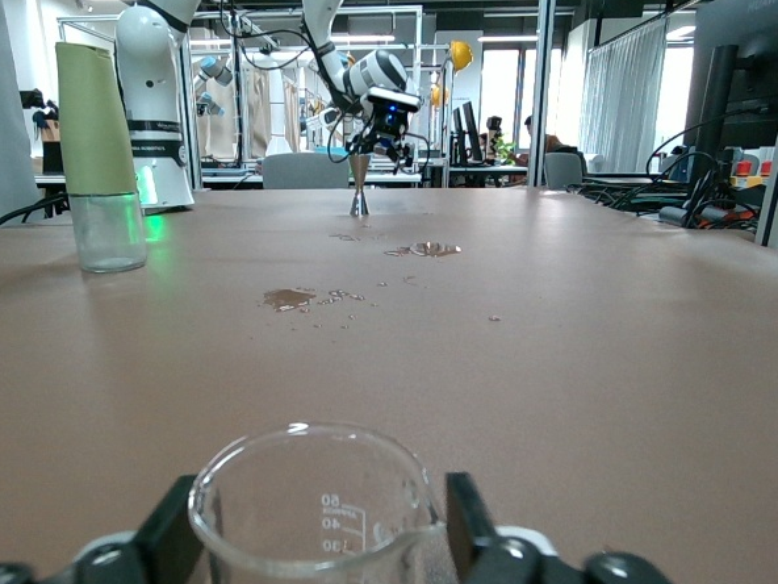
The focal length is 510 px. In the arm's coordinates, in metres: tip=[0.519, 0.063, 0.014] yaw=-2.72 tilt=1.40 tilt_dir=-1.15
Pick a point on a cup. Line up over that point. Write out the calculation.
Cup: at (312, 516)
Going straight down, the gripper lands at: (326, 485)
Error right in the picture: about -0.003 m
Error up in the picture: about -0.014 m
Picture right, in the arm's axes = (cos(yaw), sin(yaw)) = (cos(-2.72), sin(-2.72)) = (-0.912, -0.409)
Picture up, in the arm's axes = (-sin(yaw), cos(yaw)) = (0.409, -0.912)
Move = error right * picture right + error up * picture up = -0.003 * (-0.912, -0.409) + (-0.014) * (0.409, -0.912) = (-0.003, 0.014) m
Target = tip + move = (0.519, 0.063) + (-0.003, 0.014) = (0.516, 0.077) m
Length of the move = sqrt((-0.003)^2 + 0.014^2) = 0.014 m
Lined up before the move (within 0.02 m)? 0.014 < 0.02, so yes
